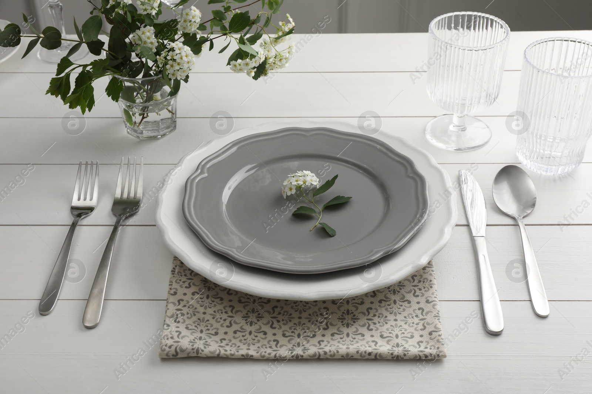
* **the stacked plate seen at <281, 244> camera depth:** 62.6 cm
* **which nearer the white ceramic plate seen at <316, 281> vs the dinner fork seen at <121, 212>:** the white ceramic plate
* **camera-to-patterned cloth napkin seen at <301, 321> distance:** 58.7 cm
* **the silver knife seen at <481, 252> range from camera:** 63.7 cm
